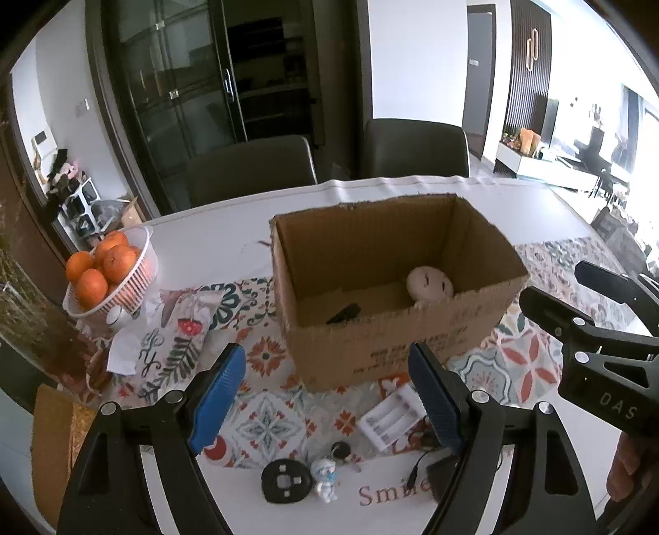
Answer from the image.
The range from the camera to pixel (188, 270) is 17 inches.
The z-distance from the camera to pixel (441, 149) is 28 inches.
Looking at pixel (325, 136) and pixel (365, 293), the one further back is pixel (325, 136).
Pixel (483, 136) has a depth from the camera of 86 inches.
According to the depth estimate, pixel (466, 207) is 10 inches from the camera.
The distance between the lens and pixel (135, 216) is 52 inches.
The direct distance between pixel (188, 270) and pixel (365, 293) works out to 13 inches.
